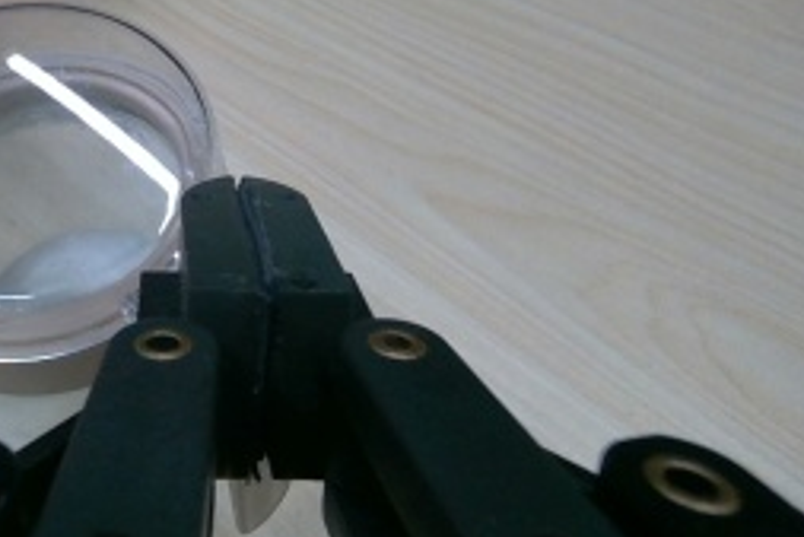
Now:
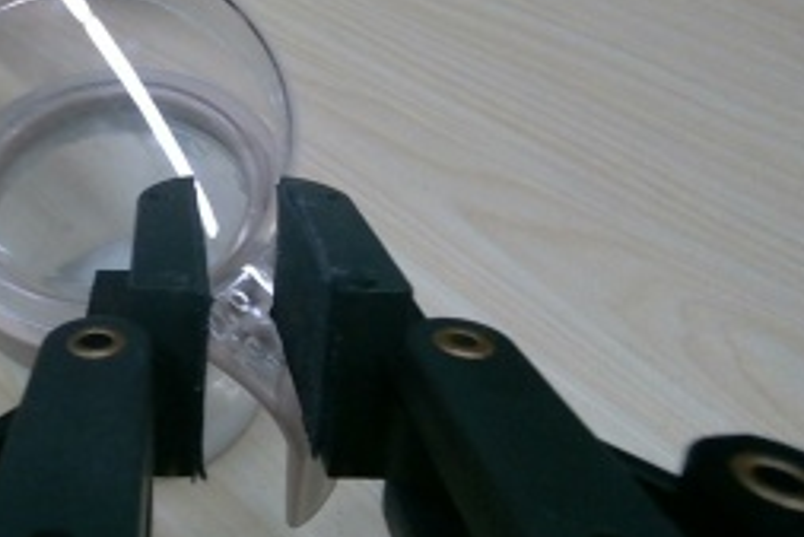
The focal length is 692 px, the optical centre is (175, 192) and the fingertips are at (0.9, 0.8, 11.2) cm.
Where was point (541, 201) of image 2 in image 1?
[507, 184]
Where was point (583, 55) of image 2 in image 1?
[550, 33]
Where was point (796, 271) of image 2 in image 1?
[763, 251]
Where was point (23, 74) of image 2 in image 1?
out of view
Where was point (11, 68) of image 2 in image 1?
out of view
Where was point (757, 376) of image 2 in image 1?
[723, 359]
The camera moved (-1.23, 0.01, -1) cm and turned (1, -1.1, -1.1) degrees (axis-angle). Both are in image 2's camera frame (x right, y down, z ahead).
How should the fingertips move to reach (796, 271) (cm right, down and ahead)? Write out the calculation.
Match in image 1: (763, 251)
Lens distortion: small
Corrected for the turn = (763, 251) rotated by (-1, 1.1, 1.1) degrees = (786, 276)
Disparity in x = 786 - 796 = -10 px
Pixels from centre = 786 - 175 = 611 px
Depth = (focal length · move right - pixels from centre · move ahead) / disparity = (692 · (-1.23) - 611 · (-1)) / (-10) = (-851.16 - (-611)) / (-10) = -240.16 / (-10) = 24.0 cm
Right of the camera ≈ 21.8 cm
Down from the camera ≈ 2.8 cm
From the fingertips = (right, down, depth) - fingertips = (21.8, 2.8, 24.0) - (0.9, 0.8, 11.2) = (20.9, 2.0, 12.8) cm
If I closed now, would that point be between the fingertips? no
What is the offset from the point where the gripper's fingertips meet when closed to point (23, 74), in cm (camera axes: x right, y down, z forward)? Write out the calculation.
Match in image 1: out of view, so can't triangulate
Estimated depth ≈ 14.7 cm
Right of the camera = (x - centre x) · depth / focal length = (23 - 175) · 14.7 / 692 = -3.2 cm
Down from the camera = (y - centre y) · depth / focal length = (74 - 192) · 14.7 / 692 = -2.5 cm
From the fingertips = (right, down, depth) - fingertips = (-3.2, -2.5, 14.7) - (0.9, 0.8, 11.2) = (-4.1, -3.3, 3.5) cm
If I closed now, would that point be between the fingertips? no
